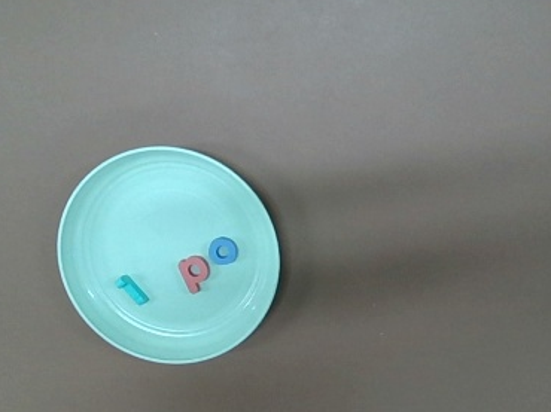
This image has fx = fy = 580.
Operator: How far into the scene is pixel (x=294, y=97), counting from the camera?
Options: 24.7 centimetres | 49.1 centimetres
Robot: 49.1 centimetres
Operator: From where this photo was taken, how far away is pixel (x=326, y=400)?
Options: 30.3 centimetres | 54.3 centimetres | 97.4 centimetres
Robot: 54.3 centimetres
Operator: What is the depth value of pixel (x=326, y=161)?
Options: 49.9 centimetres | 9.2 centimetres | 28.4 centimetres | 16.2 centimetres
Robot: 49.9 centimetres
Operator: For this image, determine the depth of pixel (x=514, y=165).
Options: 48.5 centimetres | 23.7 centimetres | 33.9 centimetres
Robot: 48.5 centimetres
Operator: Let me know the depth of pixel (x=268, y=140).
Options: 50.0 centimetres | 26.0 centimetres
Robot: 50.0 centimetres
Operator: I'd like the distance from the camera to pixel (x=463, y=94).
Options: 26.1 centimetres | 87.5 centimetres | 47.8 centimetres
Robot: 47.8 centimetres
